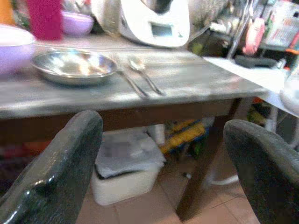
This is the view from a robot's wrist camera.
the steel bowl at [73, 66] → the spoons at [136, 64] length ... 16.6 cm.
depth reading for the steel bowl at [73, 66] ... 41.7 cm.
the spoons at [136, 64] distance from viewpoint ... 51.5 cm.
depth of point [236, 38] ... 90.6 cm.
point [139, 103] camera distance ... 35.9 cm.
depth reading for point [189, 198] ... 83.8 cm.
